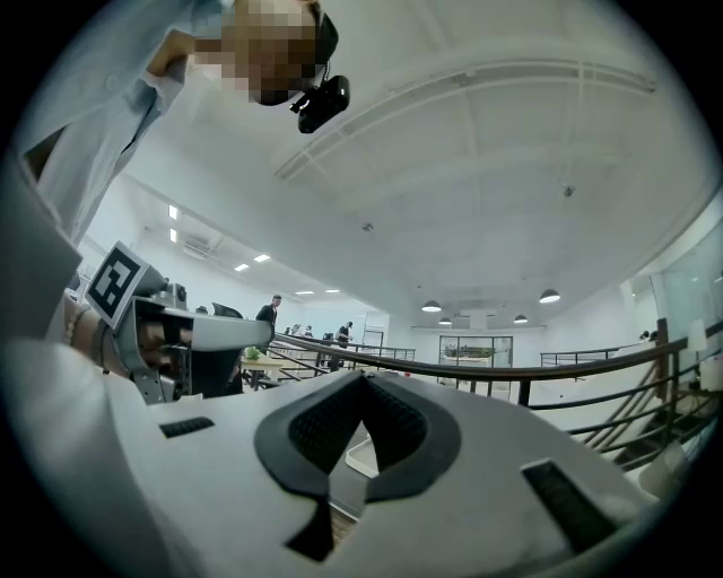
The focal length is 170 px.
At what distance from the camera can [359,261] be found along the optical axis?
13.507 feet

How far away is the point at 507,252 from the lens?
137.11 inches

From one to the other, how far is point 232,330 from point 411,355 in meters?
6.852

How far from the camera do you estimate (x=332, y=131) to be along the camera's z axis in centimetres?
165.3

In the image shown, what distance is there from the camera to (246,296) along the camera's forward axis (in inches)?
253.11

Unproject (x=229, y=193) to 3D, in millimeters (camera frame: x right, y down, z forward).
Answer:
(-1918, -1315, 1898)

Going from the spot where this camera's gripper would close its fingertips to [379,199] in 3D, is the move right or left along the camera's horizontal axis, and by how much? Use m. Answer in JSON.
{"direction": "right", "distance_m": 0.288}

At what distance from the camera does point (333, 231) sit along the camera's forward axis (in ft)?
11.272

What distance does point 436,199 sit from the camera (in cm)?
276.0

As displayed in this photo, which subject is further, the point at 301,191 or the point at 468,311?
the point at 468,311

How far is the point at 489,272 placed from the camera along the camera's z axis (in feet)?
14.565

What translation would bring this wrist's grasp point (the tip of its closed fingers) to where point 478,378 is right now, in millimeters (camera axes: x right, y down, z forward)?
(693, 508, 724)

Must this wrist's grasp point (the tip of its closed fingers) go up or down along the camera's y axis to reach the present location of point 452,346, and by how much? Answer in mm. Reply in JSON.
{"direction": "down", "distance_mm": 2275}

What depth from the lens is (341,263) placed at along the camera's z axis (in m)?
3.725

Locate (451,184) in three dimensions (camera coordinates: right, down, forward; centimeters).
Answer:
(145.1, -166.8, 240.3)

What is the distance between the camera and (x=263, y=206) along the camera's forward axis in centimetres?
232.3

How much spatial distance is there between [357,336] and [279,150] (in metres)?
5.338

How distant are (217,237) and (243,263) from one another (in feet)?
4.390

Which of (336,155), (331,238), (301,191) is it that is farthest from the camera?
(331,238)

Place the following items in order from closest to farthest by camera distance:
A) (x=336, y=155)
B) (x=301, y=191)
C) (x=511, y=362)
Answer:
1. (x=336, y=155)
2. (x=301, y=191)
3. (x=511, y=362)

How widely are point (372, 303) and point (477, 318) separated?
4.342 metres

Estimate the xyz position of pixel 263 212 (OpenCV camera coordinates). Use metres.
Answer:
(-1.574, -1.142, 2.347)

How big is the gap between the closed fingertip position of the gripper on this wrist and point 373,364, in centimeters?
124.7

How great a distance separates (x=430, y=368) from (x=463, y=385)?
8736 millimetres

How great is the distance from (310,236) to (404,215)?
1.932 metres

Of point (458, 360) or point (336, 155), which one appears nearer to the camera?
point (336, 155)

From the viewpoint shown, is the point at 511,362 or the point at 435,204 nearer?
the point at 435,204
